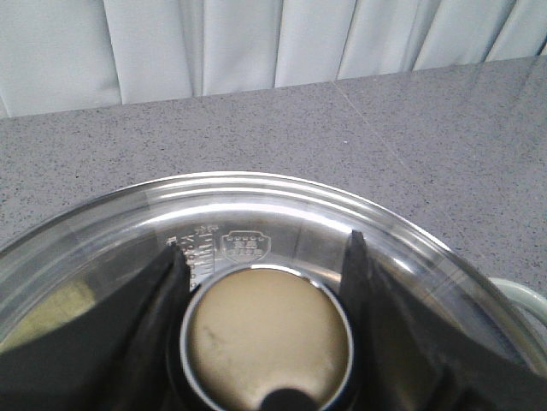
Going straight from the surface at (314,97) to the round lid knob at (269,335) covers 474 mm.
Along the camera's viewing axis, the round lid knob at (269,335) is 94 mm out.
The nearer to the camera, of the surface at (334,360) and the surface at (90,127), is the surface at (334,360).
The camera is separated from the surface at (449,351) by 73 mm.
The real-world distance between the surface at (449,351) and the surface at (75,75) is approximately 461 mm.
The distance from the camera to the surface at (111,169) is 407 mm.
